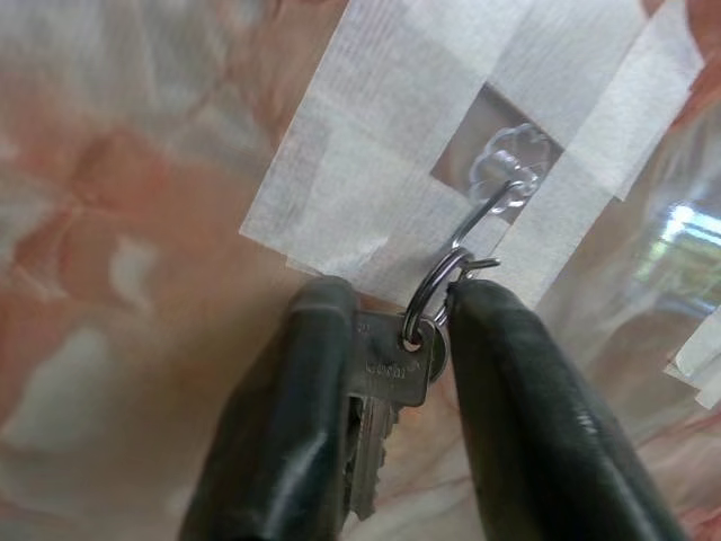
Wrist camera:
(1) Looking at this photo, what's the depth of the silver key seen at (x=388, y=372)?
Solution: 114 mm
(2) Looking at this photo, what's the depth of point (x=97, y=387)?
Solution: 96 mm
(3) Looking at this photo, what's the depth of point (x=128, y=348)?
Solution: 94 mm
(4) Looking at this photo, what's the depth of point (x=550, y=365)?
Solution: 65 mm
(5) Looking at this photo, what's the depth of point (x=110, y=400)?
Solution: 99 mm
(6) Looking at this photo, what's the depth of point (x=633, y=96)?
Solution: 114 mm
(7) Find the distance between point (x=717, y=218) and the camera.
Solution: 163 mm
